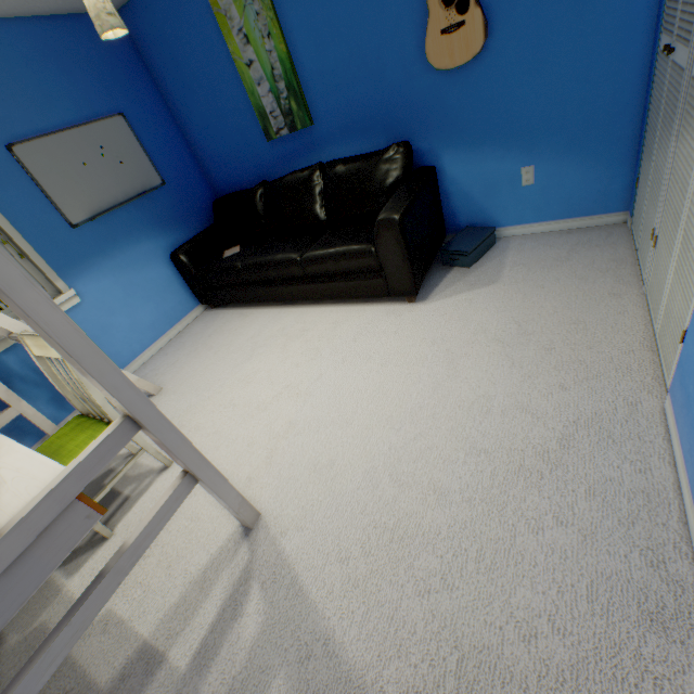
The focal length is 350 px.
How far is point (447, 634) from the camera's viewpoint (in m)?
1.08

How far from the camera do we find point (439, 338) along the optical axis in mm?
2178

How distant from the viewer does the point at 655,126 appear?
1799mm

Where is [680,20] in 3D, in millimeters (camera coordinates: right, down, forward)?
(1393, -1365, 1449)

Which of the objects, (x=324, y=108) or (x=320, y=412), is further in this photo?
(x=324, y=108)

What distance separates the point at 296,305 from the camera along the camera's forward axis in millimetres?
3201

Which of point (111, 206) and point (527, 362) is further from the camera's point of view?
point (111, 206)

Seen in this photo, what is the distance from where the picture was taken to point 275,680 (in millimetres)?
1137

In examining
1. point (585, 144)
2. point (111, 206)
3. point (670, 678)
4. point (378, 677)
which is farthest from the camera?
point (111, 206)

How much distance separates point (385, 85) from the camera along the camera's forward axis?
255 cm

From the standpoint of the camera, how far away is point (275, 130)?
3096 mm

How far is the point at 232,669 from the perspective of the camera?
1.20 meters

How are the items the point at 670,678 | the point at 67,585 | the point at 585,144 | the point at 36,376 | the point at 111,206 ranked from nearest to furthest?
the point at 670,678, the point at 67,585, the point at 585,144, the point at 36,376, the point at 111,206

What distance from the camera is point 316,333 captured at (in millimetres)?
2711

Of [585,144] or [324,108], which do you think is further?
[324,108]

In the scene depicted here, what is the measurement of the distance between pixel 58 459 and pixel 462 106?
3249 mm

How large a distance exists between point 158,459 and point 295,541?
1.05 m

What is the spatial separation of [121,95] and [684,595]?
4.65 metres

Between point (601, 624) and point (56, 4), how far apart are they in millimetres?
4602

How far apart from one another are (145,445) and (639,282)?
2.96 metres

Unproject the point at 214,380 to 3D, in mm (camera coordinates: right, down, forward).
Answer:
(-1024, 255, 2676)

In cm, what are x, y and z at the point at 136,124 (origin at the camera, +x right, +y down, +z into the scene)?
(-193, -204, 318)

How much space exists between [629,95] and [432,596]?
287 centimetres
